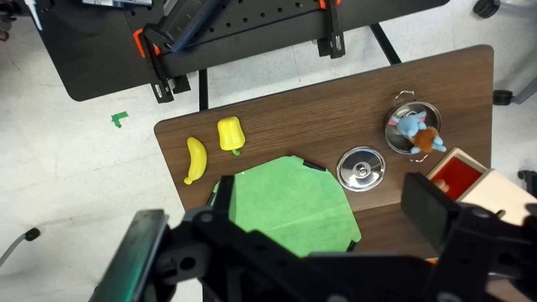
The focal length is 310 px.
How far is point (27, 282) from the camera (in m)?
1.641
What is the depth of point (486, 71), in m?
0.541
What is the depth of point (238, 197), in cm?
63.8
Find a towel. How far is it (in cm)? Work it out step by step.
Position in the image: (289, 201)
Opposite edges: (235, 175), (360, 236)
Size in pixels = sqrt((360 - 235)^2 + (236 - 175)^2) = 139 px
Real size ≈ 29.3 cm
Distance from the camera = focal length * real size / size in pixels = 310 * 29.3 / 139 = 65.3 cm
